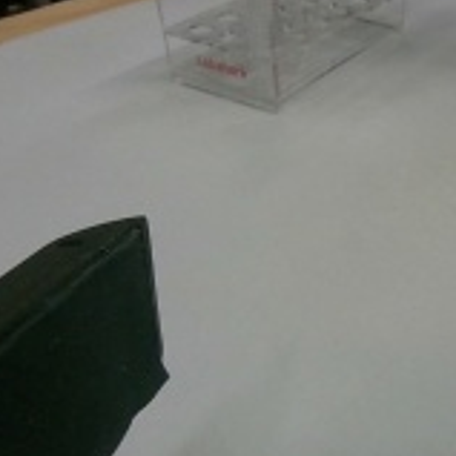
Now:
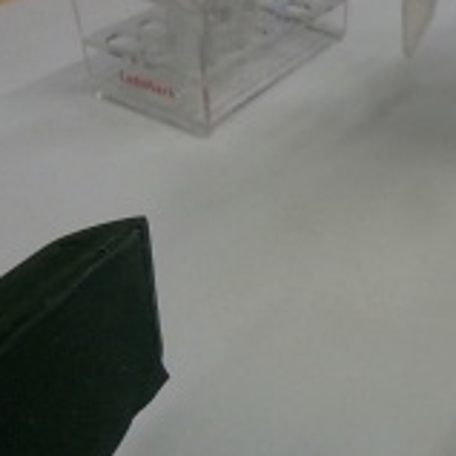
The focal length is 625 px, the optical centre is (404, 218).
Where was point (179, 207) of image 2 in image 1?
[252, 170]
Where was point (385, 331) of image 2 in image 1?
[449, 268]
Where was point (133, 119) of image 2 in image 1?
[209, 100]
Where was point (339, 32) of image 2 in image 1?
[398, 24]
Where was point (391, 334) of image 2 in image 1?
[455, 271]
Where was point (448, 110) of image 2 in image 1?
out of view
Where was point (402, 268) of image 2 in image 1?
out of view
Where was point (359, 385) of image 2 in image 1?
[426, 313]
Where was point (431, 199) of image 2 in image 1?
out of view
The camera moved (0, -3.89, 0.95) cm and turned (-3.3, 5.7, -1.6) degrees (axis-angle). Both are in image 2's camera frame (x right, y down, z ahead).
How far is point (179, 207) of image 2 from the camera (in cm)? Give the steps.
Same point in image 1: (252, 170)
Lens distortion: small
With the camera's turn undone = (252, 170) rotated by (3.3, -5.7, 1.6) degrees = (185, 126)
Shift in y = 126 - 207 = -81 px
Pixels from centre = 126 - 218 = -92 px
Depth = (focal length · move down - pixels from centre · move ahead) / shift = (625 · (-3.89) - (-92) · 0.95) / (-81) = (-2431.25 - (-87.4)) / (-81) = -2343.85 / (-81) = 28.9 cm
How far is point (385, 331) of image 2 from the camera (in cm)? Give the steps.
Same point in image 1: (449, 268)
Lens distortion: small
With the camera's turn undone = (449, 268) rotated by (3.3, -5.7, 1.6) degrees = (386, 232)
Shift in y = 232 - 331 = -99 px
Pixels from centre = 232 - 218 = 14 px
Depth = (focal length · move down - pixels from centre · move ahead) / shift = (625 · (-3.89) - 14 · 0.95) / (-99) = (-2431.25 - 13.3) / (-99) = -2444.55 / (-99) = 24.7 cm
